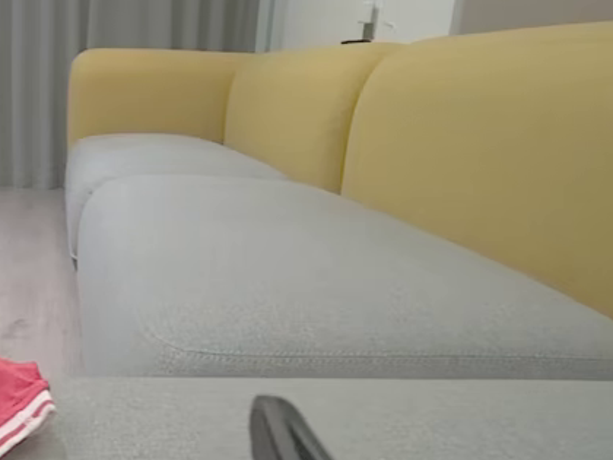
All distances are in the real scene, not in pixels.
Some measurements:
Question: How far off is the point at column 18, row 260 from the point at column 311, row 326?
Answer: 171 centimetres

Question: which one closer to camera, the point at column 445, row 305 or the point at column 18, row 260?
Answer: The point at column 445, row 305

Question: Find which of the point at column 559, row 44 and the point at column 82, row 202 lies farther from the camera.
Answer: The point at column 82, row 202

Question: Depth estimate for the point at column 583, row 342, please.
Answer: 82 centimetres

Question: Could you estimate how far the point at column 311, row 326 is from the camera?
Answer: 73 centimetres

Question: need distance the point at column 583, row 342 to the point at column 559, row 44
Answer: 54 centimetres

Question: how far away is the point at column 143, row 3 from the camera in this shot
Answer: 370 centimetres

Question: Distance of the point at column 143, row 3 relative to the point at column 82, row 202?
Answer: 219 centimetres

